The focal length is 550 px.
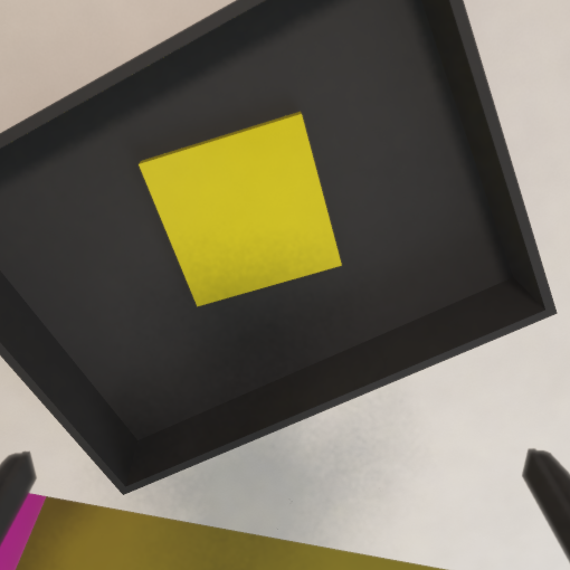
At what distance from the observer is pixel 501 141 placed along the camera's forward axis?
0.640ft

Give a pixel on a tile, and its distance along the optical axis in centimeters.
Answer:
(244, 209), 22.7 centimeters

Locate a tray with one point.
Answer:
(292, 344)

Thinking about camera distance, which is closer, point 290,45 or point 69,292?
point 290,45

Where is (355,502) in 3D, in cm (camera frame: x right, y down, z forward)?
(4.1, 12.5, 31.7)

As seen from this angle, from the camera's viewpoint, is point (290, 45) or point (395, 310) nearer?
point (290, 45)

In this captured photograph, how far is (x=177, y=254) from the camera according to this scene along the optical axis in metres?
0.234

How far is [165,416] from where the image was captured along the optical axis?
279mm

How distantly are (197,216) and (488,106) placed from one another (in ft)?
0.383

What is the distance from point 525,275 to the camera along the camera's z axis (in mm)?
233

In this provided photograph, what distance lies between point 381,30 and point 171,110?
3.32 inches

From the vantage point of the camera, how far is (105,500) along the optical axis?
1.004 ft

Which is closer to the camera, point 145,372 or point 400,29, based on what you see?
point 400,29

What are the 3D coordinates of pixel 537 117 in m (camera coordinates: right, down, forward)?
(0.102, -0.068, 0.227)

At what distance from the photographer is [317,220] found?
231 millimetres

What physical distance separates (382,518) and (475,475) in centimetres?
5.9

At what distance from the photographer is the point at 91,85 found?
180 millimetres

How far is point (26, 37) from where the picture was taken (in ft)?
0.666

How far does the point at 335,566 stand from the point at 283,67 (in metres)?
0.693
